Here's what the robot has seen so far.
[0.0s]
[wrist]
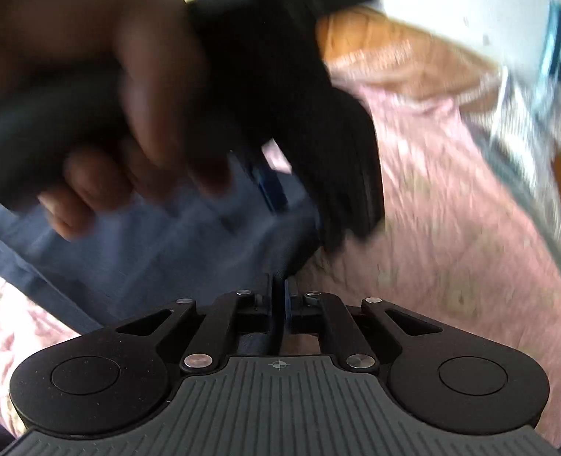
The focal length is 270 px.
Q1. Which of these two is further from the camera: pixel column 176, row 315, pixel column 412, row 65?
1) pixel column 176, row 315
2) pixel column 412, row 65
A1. 2

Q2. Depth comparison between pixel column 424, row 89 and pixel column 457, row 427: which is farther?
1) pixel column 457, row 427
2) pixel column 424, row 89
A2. 2

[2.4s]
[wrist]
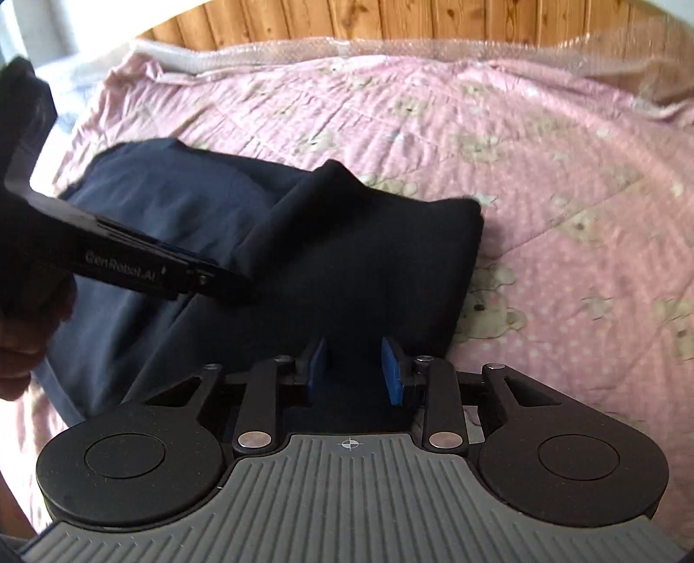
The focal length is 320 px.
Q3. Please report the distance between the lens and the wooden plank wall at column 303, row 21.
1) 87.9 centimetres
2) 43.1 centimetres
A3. 2

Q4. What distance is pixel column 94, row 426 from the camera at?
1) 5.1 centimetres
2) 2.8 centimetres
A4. 1

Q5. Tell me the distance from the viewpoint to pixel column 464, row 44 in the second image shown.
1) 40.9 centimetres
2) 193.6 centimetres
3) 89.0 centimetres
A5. 1

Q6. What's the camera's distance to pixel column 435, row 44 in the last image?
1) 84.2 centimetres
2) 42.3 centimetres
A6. 2

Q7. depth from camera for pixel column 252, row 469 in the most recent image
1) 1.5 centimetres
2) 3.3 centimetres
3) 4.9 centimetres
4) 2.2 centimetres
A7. 3

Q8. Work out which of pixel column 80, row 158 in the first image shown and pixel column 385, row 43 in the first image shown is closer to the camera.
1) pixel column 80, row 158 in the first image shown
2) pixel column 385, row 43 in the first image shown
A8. 1

